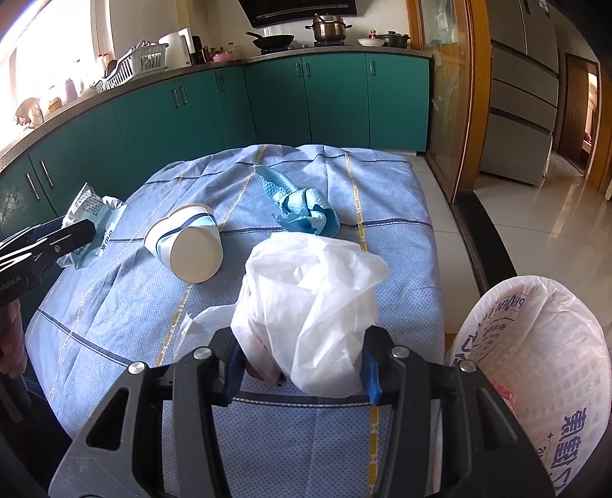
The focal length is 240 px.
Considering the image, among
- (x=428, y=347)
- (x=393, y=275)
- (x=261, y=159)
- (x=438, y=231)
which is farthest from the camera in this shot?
(x=438, y=231)

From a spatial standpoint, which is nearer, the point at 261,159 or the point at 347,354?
the point at 347,354

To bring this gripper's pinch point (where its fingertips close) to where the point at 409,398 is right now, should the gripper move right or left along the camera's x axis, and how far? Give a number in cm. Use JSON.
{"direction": "right", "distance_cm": 3.0}

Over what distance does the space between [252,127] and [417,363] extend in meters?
1.80

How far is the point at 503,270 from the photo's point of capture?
699mm

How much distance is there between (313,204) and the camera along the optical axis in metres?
0.22

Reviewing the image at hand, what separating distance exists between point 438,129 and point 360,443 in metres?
1.57

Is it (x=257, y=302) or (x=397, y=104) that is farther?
(x=397, y=104)

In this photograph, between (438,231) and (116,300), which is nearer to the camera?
(116,300)

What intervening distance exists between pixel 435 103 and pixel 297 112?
3.126ft

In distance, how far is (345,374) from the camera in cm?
7.8

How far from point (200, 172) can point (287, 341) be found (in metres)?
0.40

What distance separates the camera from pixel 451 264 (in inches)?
30.90

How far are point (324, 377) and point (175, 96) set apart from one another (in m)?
1.19

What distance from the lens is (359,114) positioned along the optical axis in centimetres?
138.0

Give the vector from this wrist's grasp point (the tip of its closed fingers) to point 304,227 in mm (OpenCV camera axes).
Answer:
(0, -55, 72)

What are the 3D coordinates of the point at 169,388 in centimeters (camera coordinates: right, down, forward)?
(-4.7, 5.0, 6.3)

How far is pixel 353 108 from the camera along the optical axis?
1.36 metres

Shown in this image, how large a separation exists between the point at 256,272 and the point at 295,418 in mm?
95

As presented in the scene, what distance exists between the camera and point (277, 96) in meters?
1.39

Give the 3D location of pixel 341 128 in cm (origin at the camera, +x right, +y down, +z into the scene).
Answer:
(26.6, -84.0, 148.5)

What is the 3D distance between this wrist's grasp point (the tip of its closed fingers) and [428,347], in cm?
9.0

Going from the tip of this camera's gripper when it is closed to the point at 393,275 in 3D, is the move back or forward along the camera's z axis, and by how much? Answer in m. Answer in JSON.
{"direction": "forward", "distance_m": 0.053}

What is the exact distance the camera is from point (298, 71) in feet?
4.08

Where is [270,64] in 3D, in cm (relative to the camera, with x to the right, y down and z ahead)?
(-22.2, -124.3, 122.9)

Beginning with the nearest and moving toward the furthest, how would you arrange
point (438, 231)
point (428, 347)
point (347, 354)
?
point (347, 354) < point (428, 347) < point (438, 231)

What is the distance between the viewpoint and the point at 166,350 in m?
0.15
